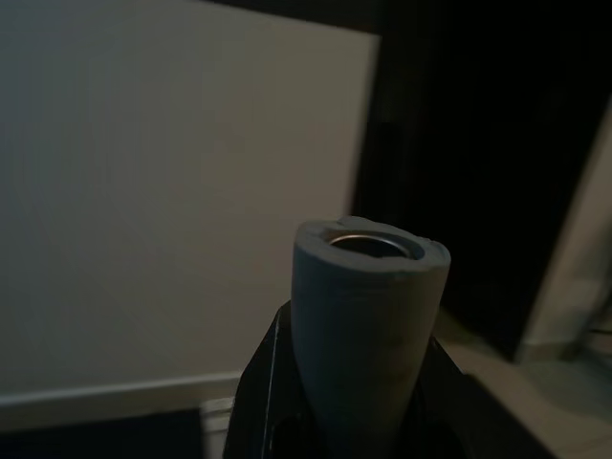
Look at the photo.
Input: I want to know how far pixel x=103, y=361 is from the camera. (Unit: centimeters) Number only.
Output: 82.3
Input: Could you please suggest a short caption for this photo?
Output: Grey tube with a hollow end in a dim room
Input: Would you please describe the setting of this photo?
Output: It is a dimly lit indoor space with a plain wall, a pale floor and a dark opening or panel.
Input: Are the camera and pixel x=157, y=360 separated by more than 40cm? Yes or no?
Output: Yes.
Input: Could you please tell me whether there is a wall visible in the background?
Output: Yes, a plain wall is visible in the background.
